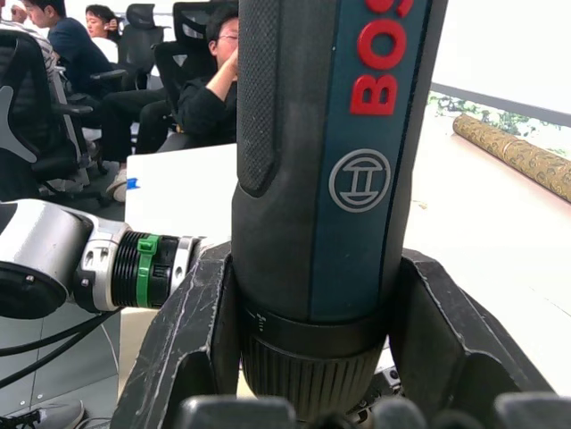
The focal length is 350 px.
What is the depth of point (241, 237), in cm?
7.0
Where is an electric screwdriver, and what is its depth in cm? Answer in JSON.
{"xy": [335, 71], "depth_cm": 5.5}
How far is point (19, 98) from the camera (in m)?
1.266
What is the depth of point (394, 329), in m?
0.081
